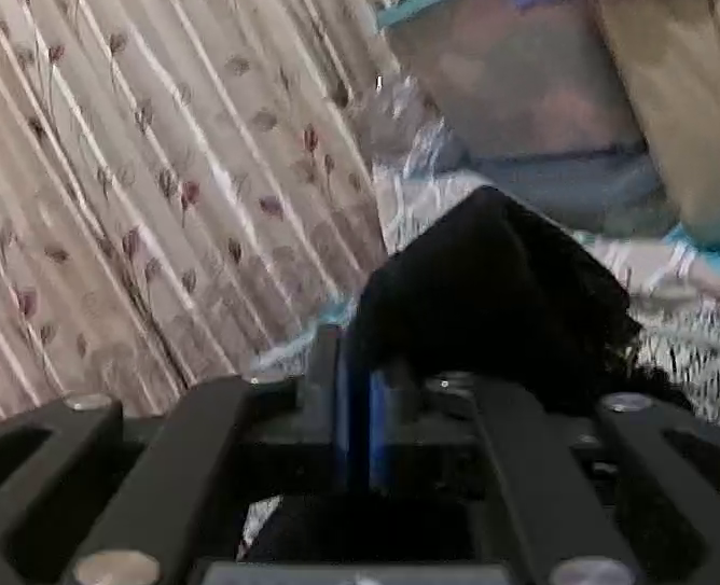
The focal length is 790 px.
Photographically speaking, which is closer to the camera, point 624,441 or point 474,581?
point 474,581

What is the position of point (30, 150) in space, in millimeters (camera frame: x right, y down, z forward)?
(-515, -209, 1185)

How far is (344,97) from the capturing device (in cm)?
135.1

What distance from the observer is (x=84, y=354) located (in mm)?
1267

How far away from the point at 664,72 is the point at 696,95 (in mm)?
37

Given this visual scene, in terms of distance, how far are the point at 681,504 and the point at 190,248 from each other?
128.2cm

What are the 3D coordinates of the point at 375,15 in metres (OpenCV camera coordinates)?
(0.028, -0.482, 1.366)

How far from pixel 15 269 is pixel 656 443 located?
126.0 centimetres

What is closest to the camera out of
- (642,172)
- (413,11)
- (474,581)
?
(474,581)

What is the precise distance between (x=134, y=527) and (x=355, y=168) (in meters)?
1.337

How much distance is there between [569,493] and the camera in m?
0.073

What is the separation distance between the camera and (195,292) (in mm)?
1324

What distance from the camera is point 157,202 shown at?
127.7 cm

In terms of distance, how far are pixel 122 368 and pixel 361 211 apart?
486 millimetres

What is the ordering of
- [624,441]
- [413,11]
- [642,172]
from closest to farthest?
1. [624,441]
2. [642,172]
3. [413,11]

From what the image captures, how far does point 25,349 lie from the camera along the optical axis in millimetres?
1228

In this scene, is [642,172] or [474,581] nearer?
[474,581]

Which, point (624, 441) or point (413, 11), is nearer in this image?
point (624, 441)

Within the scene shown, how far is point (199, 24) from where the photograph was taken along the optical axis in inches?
49.53

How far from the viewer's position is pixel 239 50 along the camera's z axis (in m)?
1.290

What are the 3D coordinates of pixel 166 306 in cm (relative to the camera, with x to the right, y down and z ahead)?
(-31.4, 2.7, 130.8)

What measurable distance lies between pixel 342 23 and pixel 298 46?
0.092 m

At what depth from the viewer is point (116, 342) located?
4.215 ft
